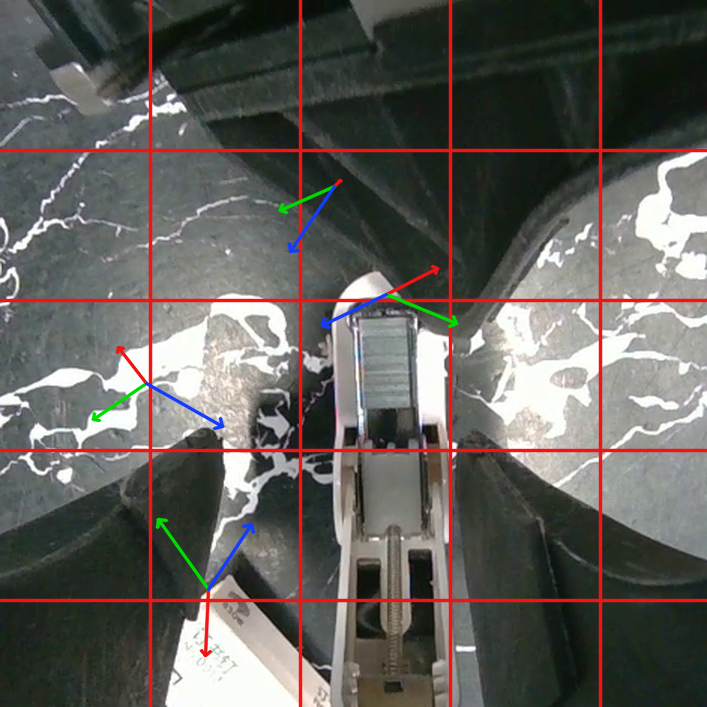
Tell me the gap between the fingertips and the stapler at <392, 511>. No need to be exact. ~0.02 m
